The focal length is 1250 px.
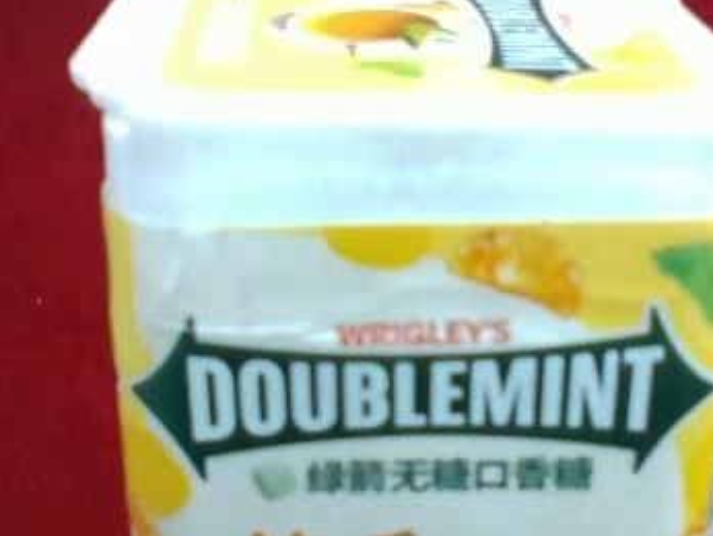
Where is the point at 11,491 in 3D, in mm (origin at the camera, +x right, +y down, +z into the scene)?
(-101, 66, 367)

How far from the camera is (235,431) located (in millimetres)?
77

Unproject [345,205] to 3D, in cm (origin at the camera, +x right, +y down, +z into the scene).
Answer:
(-0.1, -0.4, 7.3)

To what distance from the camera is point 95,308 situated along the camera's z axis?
1.286 ft

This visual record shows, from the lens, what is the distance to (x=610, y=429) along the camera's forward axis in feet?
0.255

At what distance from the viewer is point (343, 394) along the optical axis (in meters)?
0.076

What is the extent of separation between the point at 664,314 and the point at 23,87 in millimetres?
381

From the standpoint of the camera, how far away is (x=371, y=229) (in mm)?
73

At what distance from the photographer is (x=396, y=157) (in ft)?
0.239

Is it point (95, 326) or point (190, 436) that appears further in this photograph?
point (95, 326)

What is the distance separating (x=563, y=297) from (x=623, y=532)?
1.6 centimetres

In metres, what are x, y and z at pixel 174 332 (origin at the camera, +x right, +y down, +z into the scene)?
(-0.011, 0.004, 0.076)

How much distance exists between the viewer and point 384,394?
76 mm

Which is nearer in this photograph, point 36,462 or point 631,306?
point 631,306

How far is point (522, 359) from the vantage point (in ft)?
0.250

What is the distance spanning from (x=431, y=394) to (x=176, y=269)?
0.057 ft

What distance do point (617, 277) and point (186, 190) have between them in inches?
1.02

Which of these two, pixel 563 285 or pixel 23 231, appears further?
pixel 23 231

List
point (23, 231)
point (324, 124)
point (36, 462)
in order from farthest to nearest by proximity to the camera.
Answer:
point (23, 231) > point (36, 462) > point (324, 124)

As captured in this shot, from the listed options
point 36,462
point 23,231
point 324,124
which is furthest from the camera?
point 23,231

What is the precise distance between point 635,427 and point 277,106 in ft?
0.097

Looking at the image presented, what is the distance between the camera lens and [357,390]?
0.250 feet
